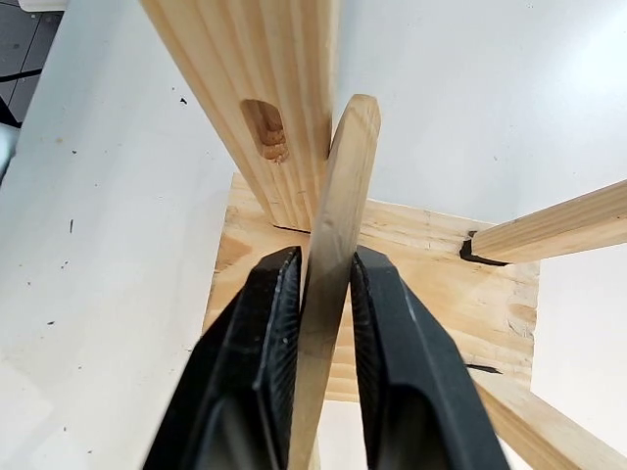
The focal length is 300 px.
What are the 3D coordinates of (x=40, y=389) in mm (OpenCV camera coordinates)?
(-180, 94, 189)

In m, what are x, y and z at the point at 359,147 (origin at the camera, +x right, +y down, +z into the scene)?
(0.012, -0.031, 0.096)

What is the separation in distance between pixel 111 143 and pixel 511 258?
28.2 cm

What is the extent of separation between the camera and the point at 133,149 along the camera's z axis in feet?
0.710

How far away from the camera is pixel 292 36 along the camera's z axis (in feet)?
0.213

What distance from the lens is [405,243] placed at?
0.200 metres

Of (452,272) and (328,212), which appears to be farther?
(452,272)

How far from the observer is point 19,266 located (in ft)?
0.642

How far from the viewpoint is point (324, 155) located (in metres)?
0.106

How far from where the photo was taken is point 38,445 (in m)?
0.185

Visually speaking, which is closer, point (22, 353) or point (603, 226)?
point (603, 226)

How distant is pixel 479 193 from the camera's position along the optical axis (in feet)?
0.801

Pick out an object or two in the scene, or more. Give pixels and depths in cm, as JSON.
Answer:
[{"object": "crossbar", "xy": [341, 190], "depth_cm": 9.3}]

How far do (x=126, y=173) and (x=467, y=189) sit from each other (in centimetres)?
26.0

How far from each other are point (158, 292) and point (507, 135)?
0.314m

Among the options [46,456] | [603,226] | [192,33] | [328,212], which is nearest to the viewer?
[192,33]

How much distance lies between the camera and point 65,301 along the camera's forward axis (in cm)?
19.8

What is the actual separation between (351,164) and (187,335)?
176 mm
